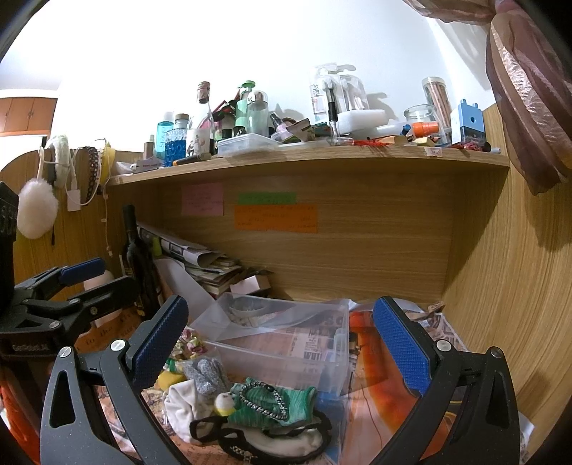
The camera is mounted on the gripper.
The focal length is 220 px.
Which one is closer to the lens, point 111,267 or point 169,362, in this image?
Answer: point 169,362
Between point 181,318 and point 203,201, what's closest to the camera?
Answer: point 181,318
Camera-to-point 201,207 range? Round it. Don't use digits.
Answer: fifty-seven centimetres
Judging from the image, how far is point 111,267 from point 201,207? Round it. Don't use digits.
Answer: twenty-nine centimetres
Please give distance of point 181,318 from point 172,167. Round it. Don't use digits.
Answer: thirty centimetres
What's the range from the camera to point 172,167? Round it. Don't use digits.
Answer: thirty-two centimetres
